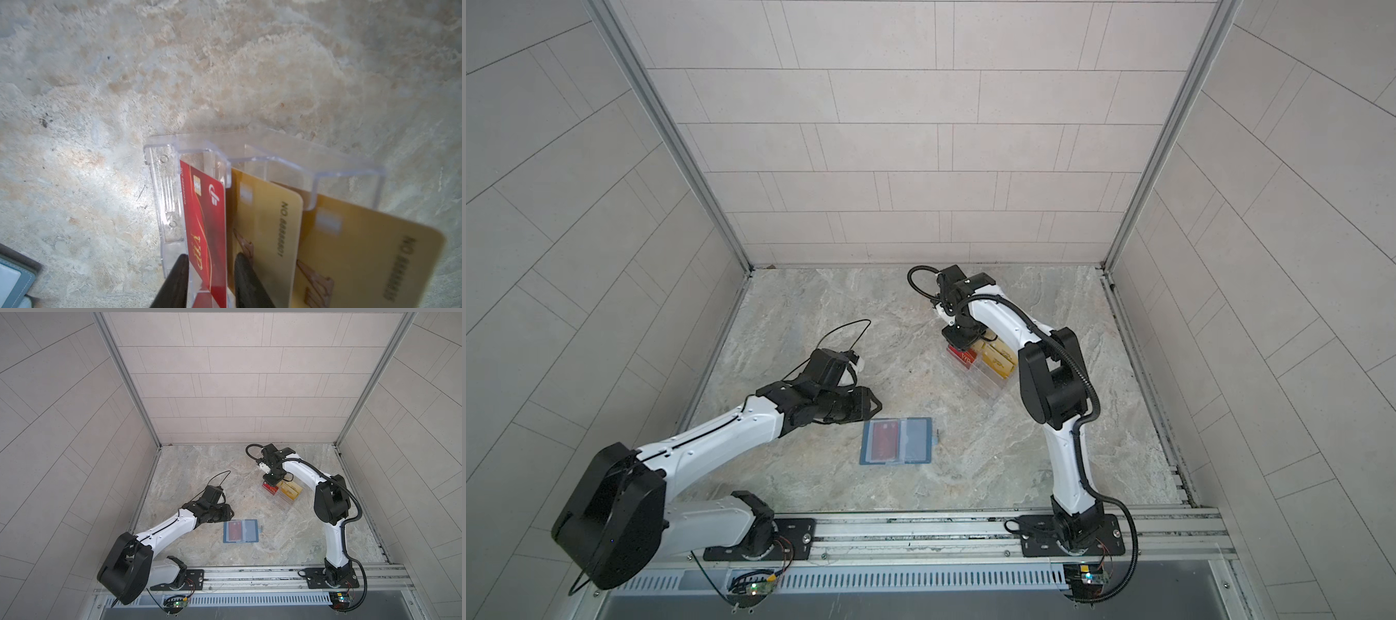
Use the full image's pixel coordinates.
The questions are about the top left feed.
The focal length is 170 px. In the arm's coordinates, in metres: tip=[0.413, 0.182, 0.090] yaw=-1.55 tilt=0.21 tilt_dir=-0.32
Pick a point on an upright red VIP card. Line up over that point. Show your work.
Upright red VIP card: pixel (204, 226)
Going straight down, the gripper lands at: (204, 244)
Offset right in the picture ≈ 0.000 m
Offset up in the picture ≈ 0.011 m
Picture right, in the arm's axes = (cos(yaw), sin(yaw)) = (cos(-1.55), sin(-1.55)) = (0.021, -1.000)
Picture up, in the arm's axes = (-sin(yaw), cos(yaw)) = (1.000, 0.021)
Move = offset right × picture right + offset up × picture up = 0.000 × (0.021, -1.000) + 0.011 × (1.000, 0.021) = (0.011, 0.000) m
Goal = tip + move = (0.413, 0.182) + (0.011, 0.000) = (0.424, 0.182) m
Length of the move = √(0.011² + 0.000²) = 0.011 m
Lined up before moving (within 0.02 m)? 0.011 < 0.02, so yes
